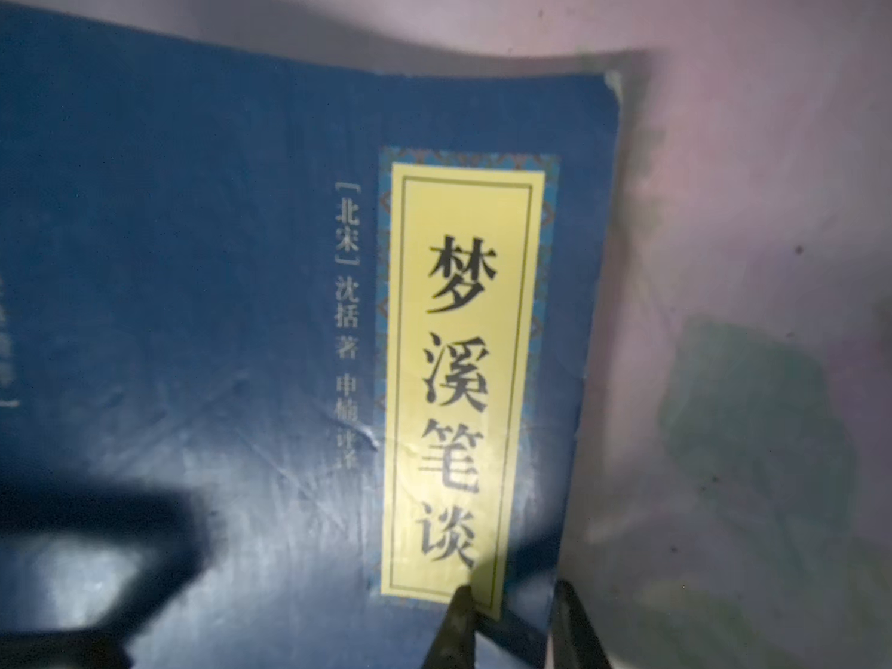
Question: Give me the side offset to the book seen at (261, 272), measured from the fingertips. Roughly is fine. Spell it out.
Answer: left: five centimetres

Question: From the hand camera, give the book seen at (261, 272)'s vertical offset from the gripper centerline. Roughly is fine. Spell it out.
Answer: up: seven centimetres

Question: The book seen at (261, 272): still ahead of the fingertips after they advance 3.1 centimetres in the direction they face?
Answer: no

